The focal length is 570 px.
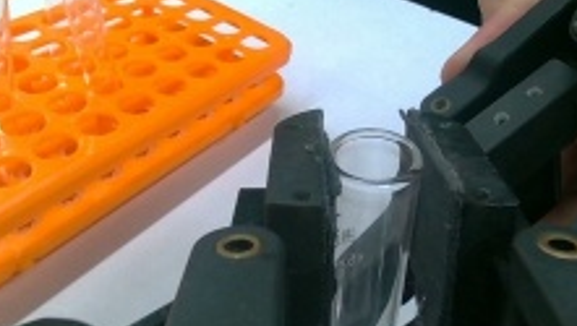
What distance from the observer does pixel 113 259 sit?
26.6 centimetres

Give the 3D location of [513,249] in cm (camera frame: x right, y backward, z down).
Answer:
(2.9, -7.2, 1.1)

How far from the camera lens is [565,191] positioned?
0.509 feet

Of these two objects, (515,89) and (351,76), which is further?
(351,76)

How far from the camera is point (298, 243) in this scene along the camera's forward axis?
0.265 ft

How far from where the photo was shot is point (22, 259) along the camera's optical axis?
0.237 meters

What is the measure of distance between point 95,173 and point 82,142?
1.5 cm

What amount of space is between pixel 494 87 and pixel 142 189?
0.193 m

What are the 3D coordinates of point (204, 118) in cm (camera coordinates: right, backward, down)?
(-4.5, -31.1, -2.4)

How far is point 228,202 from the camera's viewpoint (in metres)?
0.302

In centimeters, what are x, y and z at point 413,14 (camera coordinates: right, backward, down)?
(11.1, -49.2, -13.1)

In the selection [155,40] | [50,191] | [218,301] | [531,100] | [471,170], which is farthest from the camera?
[155,40]

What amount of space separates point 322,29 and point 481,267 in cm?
39.3

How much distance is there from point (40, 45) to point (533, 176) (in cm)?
26.3

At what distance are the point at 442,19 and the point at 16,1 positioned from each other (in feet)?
1.138

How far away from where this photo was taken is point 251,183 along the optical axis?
0.314 metres

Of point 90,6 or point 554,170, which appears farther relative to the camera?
point 90,6

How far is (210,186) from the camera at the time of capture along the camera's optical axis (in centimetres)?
30.9

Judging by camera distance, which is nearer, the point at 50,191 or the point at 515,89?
the point at 515,89

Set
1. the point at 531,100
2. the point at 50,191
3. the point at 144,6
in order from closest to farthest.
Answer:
the point at 531,100, the point at 50,191, the point at 144,6

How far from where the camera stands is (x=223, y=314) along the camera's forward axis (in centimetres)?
6.1

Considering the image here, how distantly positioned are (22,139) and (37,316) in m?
0.075

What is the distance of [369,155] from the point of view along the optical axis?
0.101 meters
